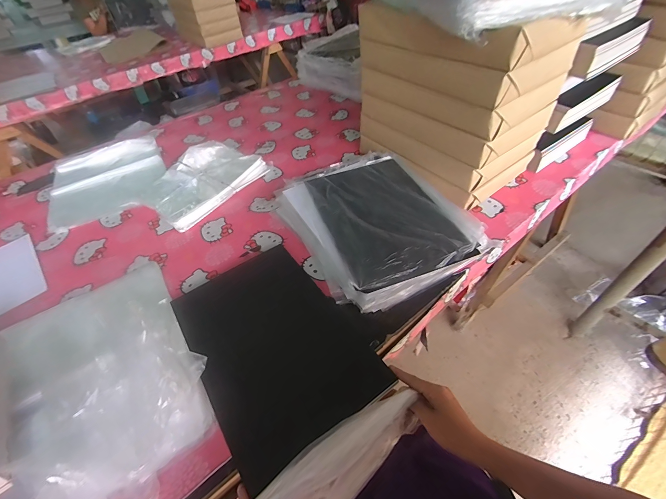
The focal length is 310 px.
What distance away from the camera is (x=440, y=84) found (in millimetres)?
646

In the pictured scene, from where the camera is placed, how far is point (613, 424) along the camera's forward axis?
4.108 ft

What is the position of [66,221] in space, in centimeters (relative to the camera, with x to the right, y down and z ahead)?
(-74.3, -7.8, 86.4)

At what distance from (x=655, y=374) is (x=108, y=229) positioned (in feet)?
7.195

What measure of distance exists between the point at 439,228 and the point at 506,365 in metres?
1.102

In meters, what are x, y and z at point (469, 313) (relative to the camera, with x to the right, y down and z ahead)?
(0.637, 0.298, 1.442)

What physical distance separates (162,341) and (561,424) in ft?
4.965

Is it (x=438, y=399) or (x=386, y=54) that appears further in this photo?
(x=386, y=54)

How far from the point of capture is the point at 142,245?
2.547ft

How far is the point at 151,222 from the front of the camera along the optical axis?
82.7 cm

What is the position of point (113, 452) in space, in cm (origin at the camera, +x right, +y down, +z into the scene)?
(-30.1, 27.9, 42.5)

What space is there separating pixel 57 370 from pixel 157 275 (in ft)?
0.759

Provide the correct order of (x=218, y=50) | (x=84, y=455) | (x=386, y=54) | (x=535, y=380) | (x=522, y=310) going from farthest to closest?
(x=218, y=50)
(x=522, y=310)
(x=535, y=380)
(x=386, y=54)
(x=84, y=455)

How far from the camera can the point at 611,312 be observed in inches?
52.77

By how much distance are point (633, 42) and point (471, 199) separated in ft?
1.974

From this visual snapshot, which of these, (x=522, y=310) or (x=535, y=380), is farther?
(x=522, y=310)

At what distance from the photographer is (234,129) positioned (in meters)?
1.190

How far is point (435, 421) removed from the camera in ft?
1.388

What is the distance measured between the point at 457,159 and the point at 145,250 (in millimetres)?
773

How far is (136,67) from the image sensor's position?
75.02 inches

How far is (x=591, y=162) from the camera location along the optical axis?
0.893 meters

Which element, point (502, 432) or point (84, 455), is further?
point (502, 432)

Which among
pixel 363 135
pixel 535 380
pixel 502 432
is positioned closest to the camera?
pixel 363 135
